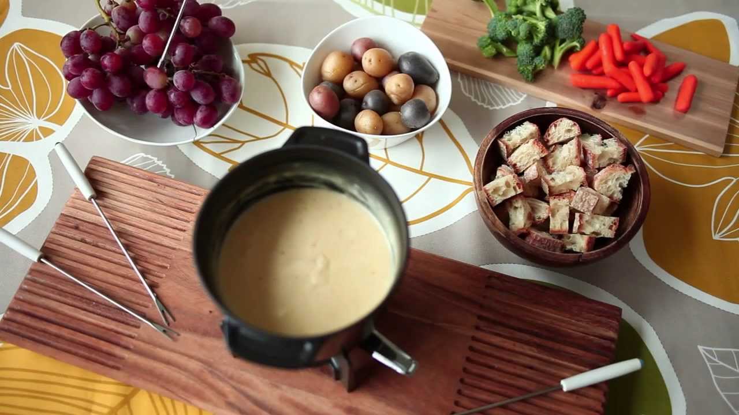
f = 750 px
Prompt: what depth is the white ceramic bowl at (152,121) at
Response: 33in

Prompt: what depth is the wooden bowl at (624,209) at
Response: 31in

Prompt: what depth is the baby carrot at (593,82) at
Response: 34in

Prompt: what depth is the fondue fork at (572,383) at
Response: 27in

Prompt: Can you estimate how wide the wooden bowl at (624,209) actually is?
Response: 7in

